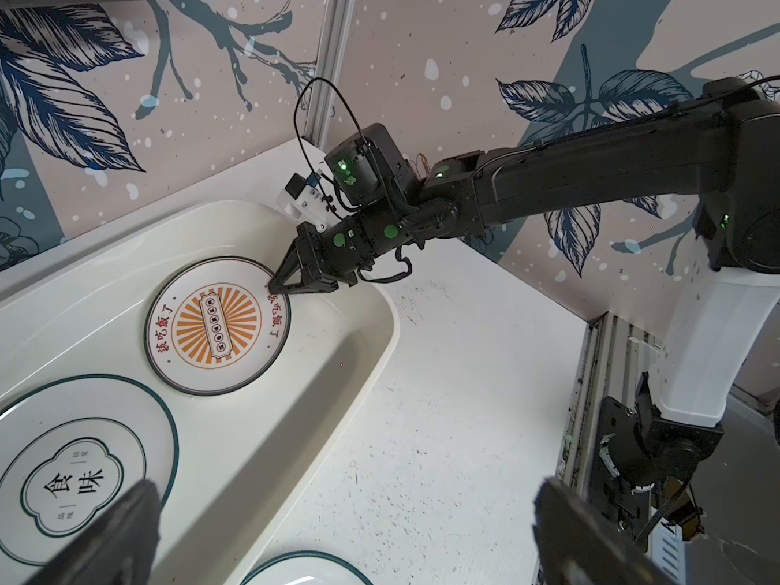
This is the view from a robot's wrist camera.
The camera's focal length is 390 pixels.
To slide the quatrefoil plate at (73, 479) to the nearest side edge of the photo, which way should it move, left or right? Format: JSON
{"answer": "left"}
If the camera had to dodge the quatrefoil plate at (73, 479), which way should it dodge, left or right? Format: JSON
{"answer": "right"}
